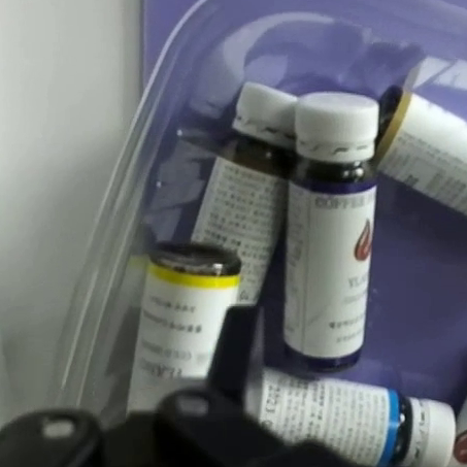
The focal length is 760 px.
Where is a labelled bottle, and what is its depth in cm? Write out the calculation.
Position in the image: (243, 205)
Opposite edges: (208, 180), (286, 204)
Size in pixels = √((286 − 208)² + (204 − 180)²) = 82 px
True size ≈ 2.3 cm
Distance from the camera = focal length × true size ÷ size in pixels = 760 × 2.3 ÷ 82 = 21.3 cm
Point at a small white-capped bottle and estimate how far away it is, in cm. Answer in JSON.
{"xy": [390, 430], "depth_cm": 22.8}
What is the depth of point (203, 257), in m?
0.20
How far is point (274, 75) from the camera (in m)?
0.22
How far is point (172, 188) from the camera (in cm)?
22.7
